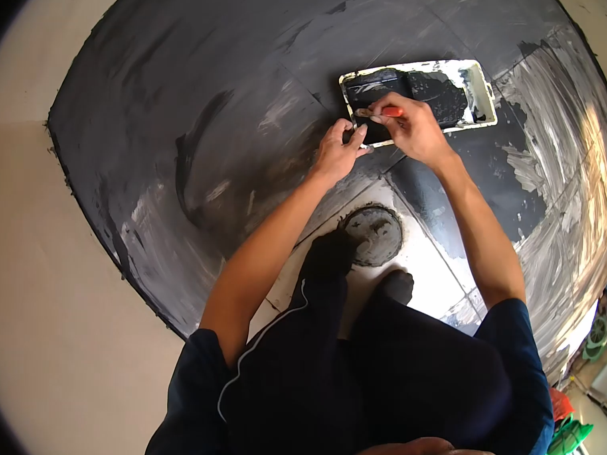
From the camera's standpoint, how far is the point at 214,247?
22.77 inches

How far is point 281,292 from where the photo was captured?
576 millimetres

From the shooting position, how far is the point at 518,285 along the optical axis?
236 mm

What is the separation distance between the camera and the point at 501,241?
0.841 ft

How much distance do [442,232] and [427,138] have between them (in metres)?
0.293

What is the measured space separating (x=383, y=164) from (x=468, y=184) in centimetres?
22.1

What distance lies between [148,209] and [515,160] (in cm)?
98.1

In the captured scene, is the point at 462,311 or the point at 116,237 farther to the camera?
the point at 116,237

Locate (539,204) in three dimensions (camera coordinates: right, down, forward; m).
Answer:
(0.649, -0.062, 0.438)

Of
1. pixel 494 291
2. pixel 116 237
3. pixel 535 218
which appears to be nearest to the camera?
pixel 494 291

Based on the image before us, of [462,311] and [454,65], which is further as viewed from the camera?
[462,311]

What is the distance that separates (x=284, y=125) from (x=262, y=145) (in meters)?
0.063

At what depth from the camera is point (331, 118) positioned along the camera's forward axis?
18.47 inches

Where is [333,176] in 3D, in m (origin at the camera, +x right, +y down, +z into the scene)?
(0.047, -0.082, 0.380)

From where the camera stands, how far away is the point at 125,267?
645 millimetres

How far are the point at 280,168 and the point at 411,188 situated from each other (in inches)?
11.30

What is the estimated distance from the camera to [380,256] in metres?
0.522

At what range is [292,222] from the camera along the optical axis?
35.0 centimetres

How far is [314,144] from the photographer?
0.488m

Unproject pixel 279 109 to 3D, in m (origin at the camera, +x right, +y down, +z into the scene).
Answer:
(-0.055, -0.251, 0.475)

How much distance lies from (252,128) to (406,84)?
0.344 meters

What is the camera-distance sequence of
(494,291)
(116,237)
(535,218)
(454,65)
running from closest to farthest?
(494,291) → (454,65) → (535,218) → (116,237)

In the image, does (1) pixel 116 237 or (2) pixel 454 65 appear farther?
(1) pixel 116 237
